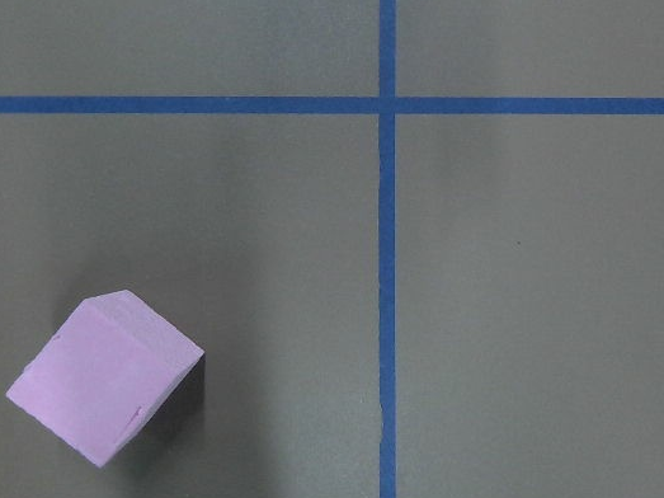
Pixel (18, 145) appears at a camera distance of 355 mm.
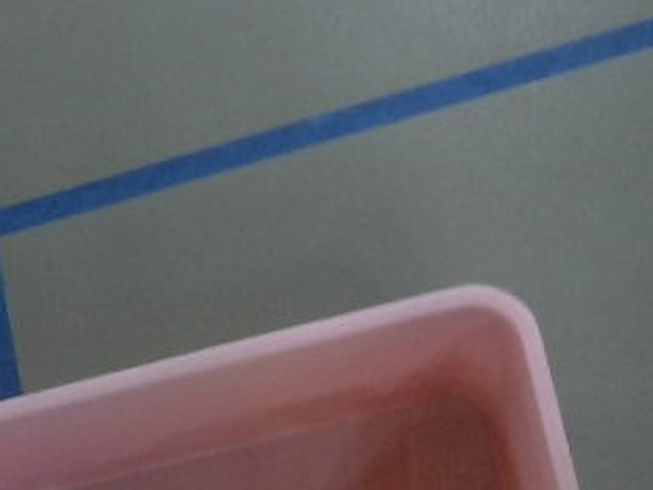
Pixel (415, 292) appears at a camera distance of 321 mm.
